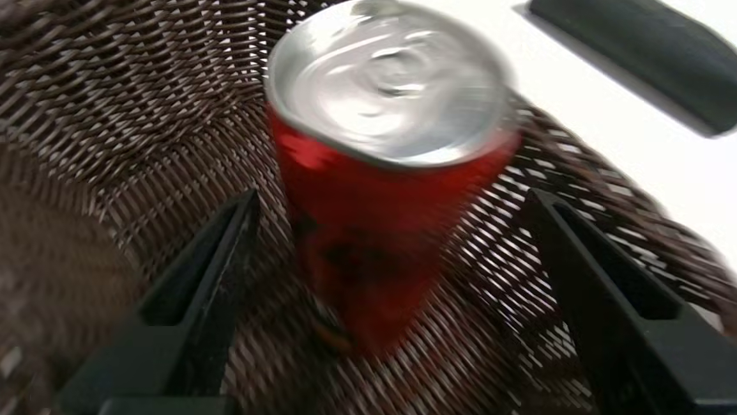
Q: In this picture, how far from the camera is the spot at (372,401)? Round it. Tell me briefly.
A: The distance from the camera to the spot at (372,401) is 21 centimeters.
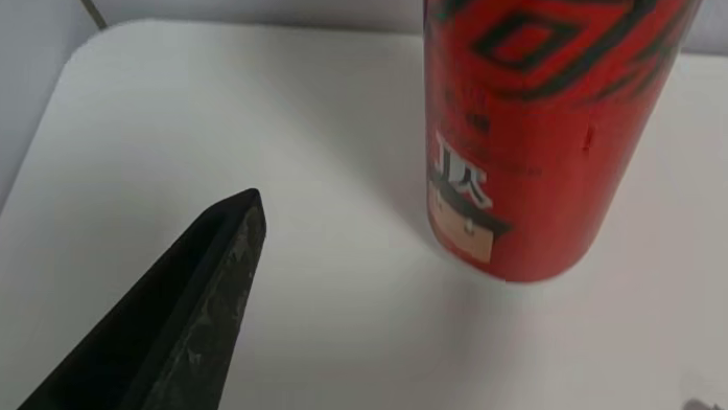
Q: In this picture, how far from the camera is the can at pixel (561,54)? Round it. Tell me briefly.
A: The distance from the camera to the can at pixel (561,54) is 12 centimeters.
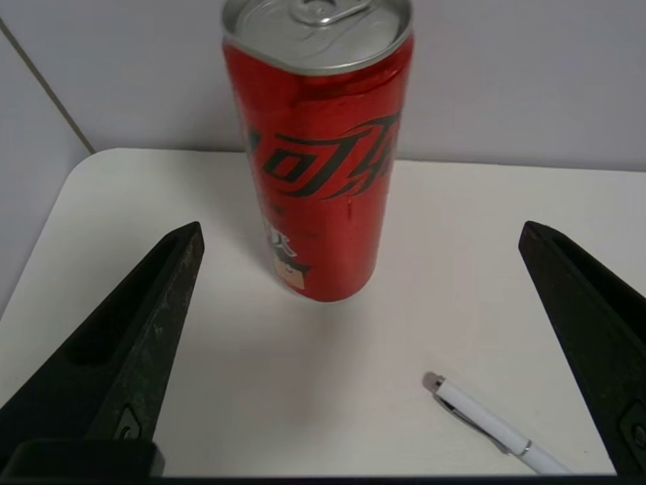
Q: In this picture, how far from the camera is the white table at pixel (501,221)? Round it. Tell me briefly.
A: The distance from the camera to the white table at pixel (501,221) is 26 centimeters.
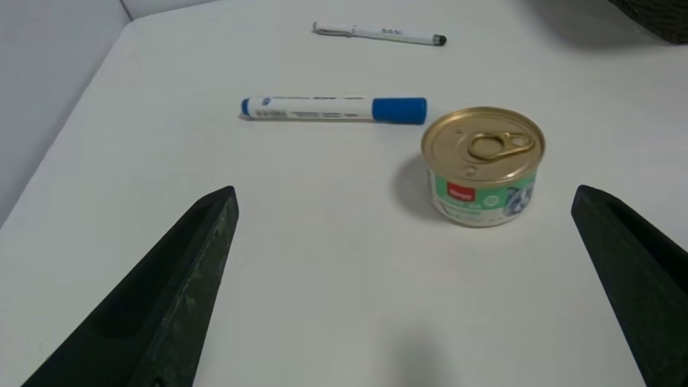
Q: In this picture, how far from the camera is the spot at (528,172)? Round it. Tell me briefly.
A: The distance from the camera to the spot at (528,172) is 23 centimeters.
